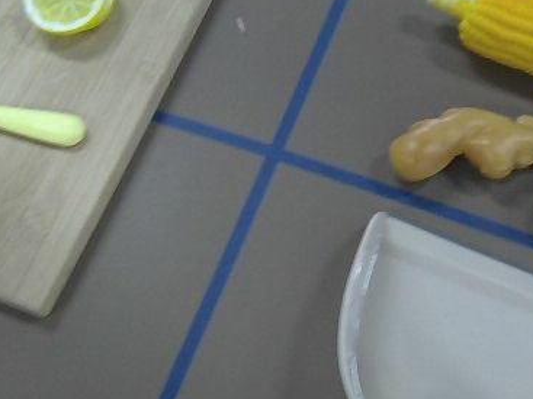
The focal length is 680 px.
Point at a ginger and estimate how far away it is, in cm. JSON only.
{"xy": [500, 145], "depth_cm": 45.0}
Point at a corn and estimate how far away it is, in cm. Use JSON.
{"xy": [516, 26], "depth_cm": 46.2}
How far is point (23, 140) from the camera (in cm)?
46.6
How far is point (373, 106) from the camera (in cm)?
49.1
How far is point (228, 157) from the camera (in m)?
0.479
